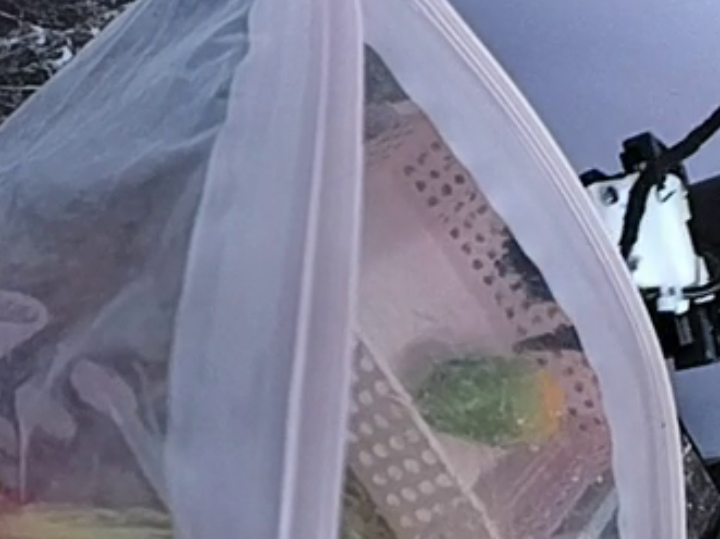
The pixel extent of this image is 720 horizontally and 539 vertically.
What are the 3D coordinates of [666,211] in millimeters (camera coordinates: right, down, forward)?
(120, -24, 275)

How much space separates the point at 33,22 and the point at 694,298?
0.440 meters

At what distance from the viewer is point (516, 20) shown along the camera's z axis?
0.729 m

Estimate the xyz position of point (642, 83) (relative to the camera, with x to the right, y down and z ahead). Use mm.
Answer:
(272, -181, 672)

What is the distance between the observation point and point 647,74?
2.188ft

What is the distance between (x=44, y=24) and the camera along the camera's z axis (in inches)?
18.46

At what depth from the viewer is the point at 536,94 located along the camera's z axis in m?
0.744

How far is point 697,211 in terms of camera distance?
0.292 metres

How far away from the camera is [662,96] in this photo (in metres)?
0.666

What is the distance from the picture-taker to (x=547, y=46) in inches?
28.27

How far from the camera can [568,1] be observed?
2.255ft

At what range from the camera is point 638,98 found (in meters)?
0.681

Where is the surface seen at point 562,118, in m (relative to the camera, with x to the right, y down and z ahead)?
(0.207, -0.155, 0.736)

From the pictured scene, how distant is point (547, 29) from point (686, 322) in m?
0.501
